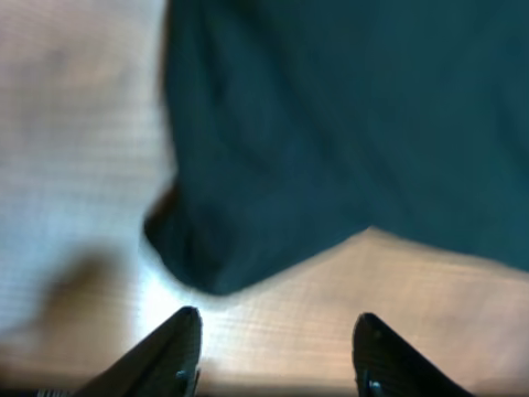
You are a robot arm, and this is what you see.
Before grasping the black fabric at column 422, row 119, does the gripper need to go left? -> no
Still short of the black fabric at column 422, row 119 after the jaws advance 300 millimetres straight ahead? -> no
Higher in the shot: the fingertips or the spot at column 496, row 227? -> the spot at column 496, row 227
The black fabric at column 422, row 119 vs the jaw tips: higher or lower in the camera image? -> higher
